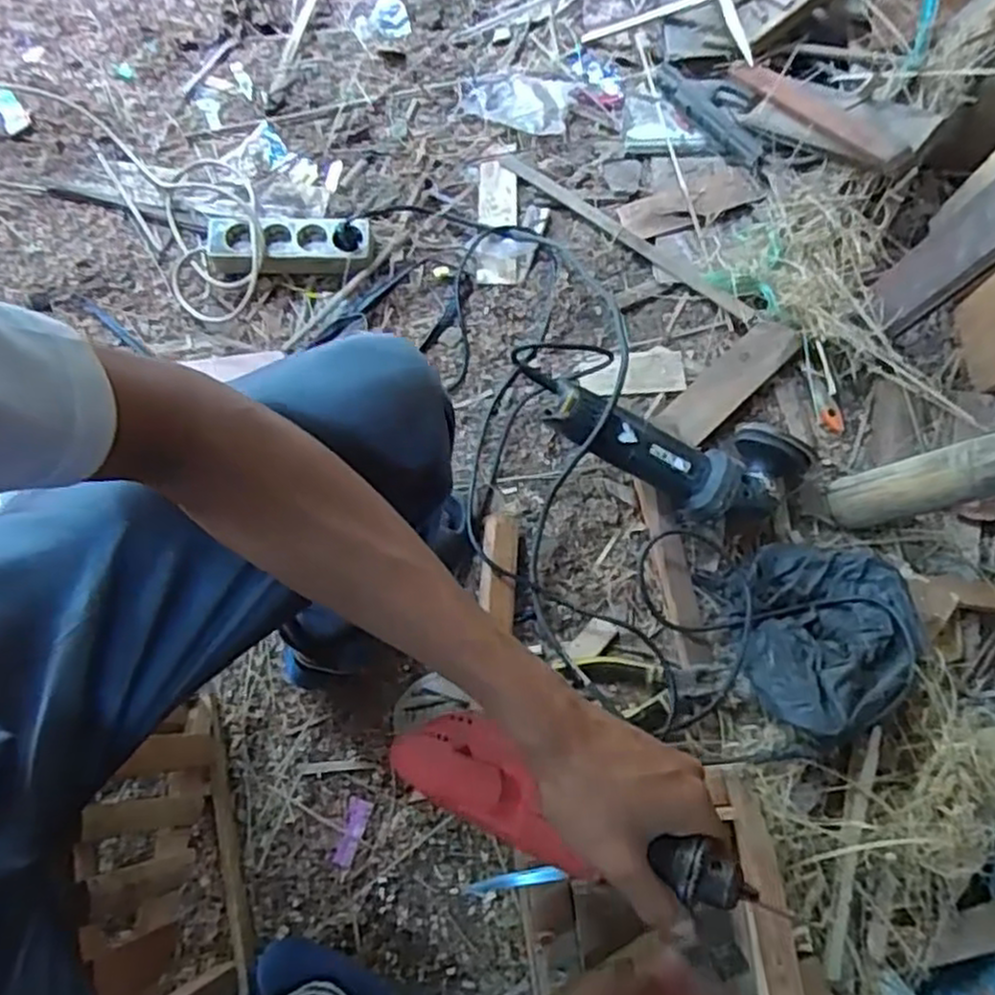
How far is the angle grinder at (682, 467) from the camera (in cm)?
81.5
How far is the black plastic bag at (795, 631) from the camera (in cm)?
75.1
